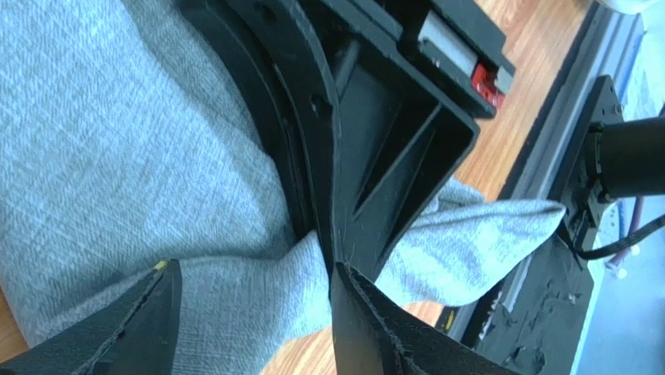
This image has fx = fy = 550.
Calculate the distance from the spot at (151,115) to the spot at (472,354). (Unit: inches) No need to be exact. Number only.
5
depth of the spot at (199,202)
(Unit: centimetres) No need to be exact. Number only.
18
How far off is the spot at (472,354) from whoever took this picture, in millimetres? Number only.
91
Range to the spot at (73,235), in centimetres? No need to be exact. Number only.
15
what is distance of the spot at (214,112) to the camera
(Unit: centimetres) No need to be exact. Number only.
19
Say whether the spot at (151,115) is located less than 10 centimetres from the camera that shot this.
nope
